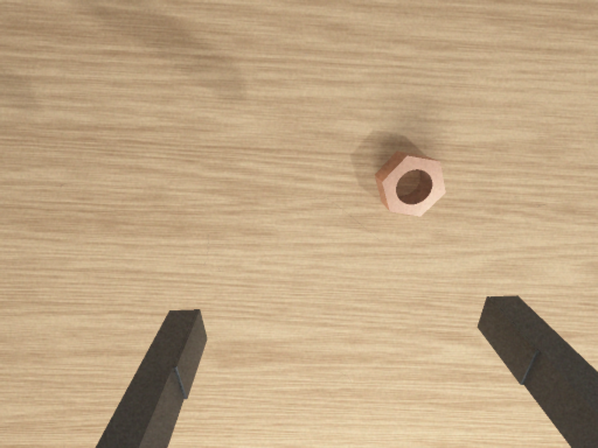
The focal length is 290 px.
Please report the distance between the lens and the nut at (421, 194). Answer: Maybe 8.0in.
9in forward along the gripper axis — would that still leave it short of the spot at pixel (171, 447)? (Y/N) Answer: N
is it lined up with the nut at (421, 194) within 2in or not
(Y/N) Answer: N
Which is closer to your fingertips, the spot at pixel (42, 280) or the spot at pixel (492, 412)? Answer: The nearer one: the spot at pixel (42, 280).
Determine the left-right offset of the spot at pixel (171, 447) from the fingertips. Answer: 6.3in to the left.
